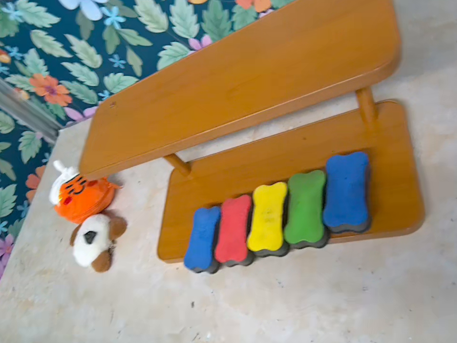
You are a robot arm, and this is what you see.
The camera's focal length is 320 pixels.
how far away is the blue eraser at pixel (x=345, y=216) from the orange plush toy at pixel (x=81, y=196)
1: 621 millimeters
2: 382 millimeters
2: 382 millimeters
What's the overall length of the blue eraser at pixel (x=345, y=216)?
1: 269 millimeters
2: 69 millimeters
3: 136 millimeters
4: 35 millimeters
2: 69 millimeters
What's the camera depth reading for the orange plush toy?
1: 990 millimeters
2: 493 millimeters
2: 493 millimeters
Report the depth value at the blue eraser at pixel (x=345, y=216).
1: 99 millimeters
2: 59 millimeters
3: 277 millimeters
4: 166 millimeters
3: 277 millimeters
